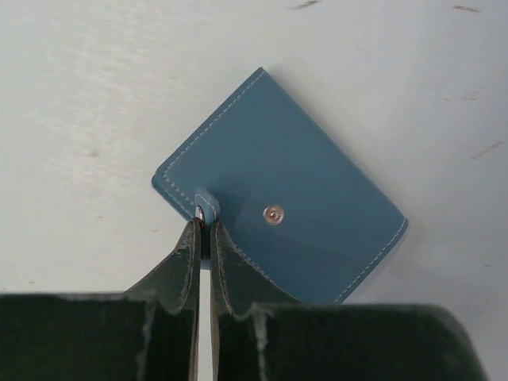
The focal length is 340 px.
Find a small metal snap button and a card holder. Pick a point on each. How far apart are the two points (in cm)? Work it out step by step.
Small metal snap button: at (272, 214), depth ≈ 15.6 cm
Card holder: at (312, 221), depth ≈ 15.9 cm
Difference across the image ≈ 1.9 cm
Depth difference = 15.9 − 15.6 = 0.3 cm
Total distance = √(difference across the image² + depth difference²) = √(1.9² + 0.3²) = 1.9 cm
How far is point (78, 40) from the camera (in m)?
0.179
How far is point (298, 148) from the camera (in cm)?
15.9
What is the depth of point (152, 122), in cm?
18.3
